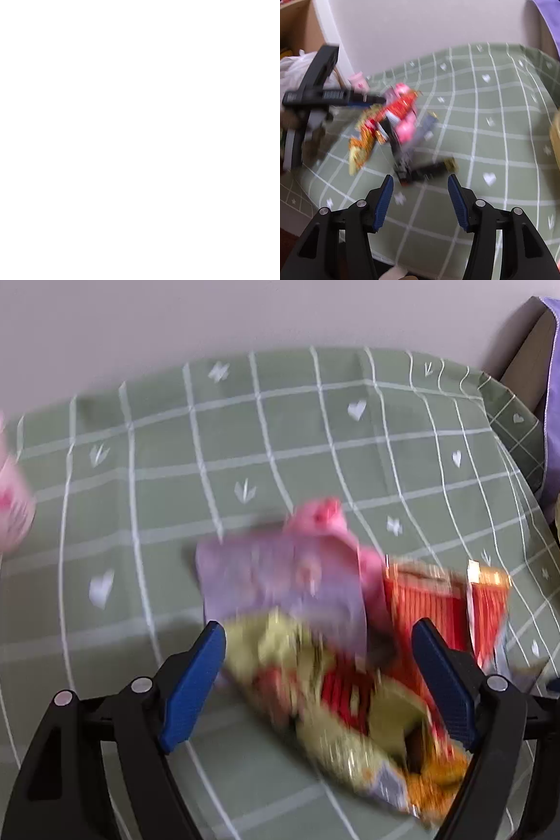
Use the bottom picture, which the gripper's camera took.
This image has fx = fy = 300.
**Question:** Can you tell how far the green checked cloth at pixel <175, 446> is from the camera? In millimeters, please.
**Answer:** The depth is 181 millimeters.

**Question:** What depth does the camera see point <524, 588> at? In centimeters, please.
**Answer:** Looks like 21.7 centimeters.

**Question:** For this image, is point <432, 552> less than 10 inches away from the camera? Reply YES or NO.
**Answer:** YES.

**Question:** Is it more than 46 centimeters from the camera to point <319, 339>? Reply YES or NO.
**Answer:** NO.

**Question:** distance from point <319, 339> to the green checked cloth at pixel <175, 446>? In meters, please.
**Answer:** approx 0.139 meters

